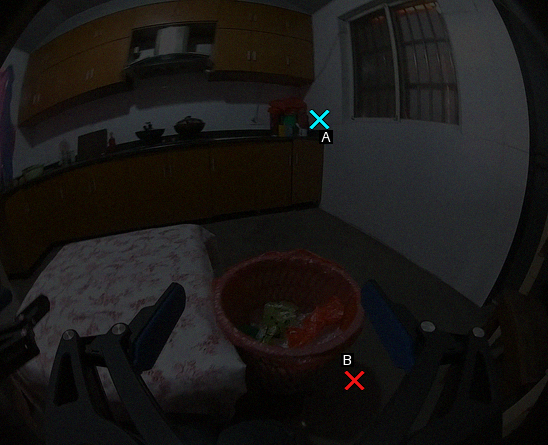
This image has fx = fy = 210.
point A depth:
6.8 feet.
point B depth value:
1.9 feet.
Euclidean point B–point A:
7.4 feet.
